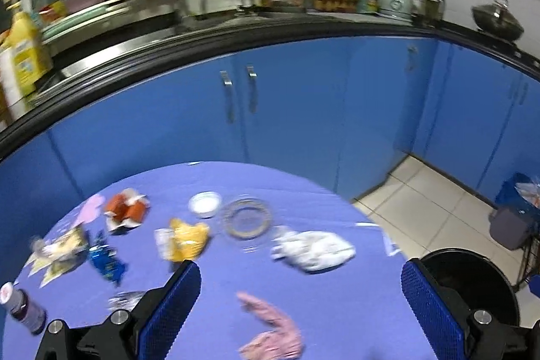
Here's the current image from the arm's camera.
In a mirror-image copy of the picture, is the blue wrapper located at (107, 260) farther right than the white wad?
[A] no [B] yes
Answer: [B] yes
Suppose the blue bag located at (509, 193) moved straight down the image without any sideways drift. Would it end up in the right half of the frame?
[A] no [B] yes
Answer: [B] yes
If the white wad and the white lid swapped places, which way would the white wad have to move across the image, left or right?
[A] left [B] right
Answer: [A] left
